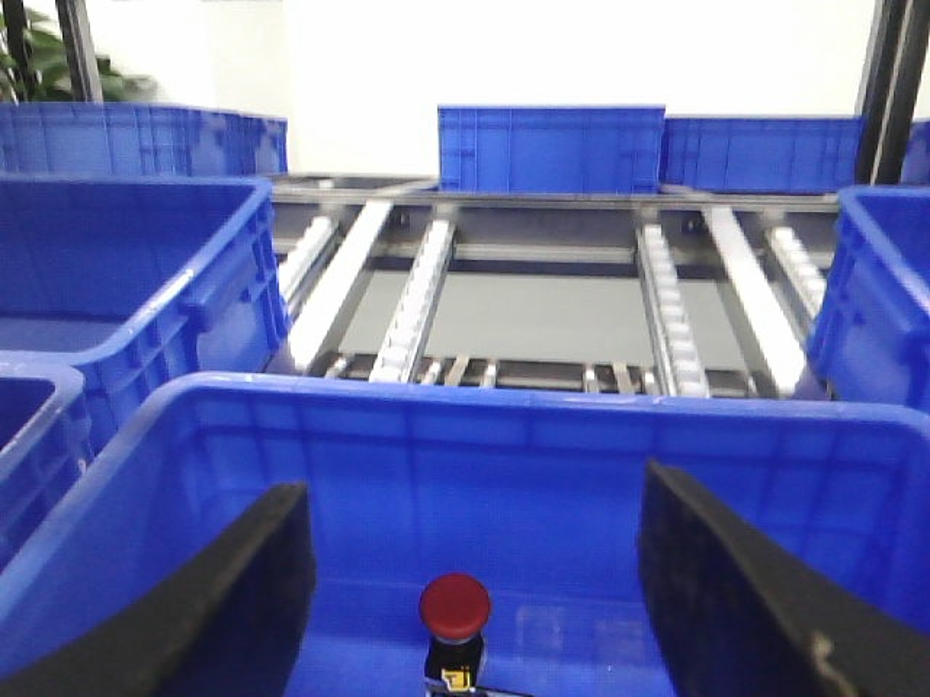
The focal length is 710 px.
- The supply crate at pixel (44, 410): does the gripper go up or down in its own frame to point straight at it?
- The gripper should go down.
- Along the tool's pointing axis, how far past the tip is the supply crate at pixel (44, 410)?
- Something like 25.9 centimetres.
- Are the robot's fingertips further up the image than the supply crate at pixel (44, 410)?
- No.
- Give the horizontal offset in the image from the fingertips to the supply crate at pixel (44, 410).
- My estimate is 23.5 centimetres left.
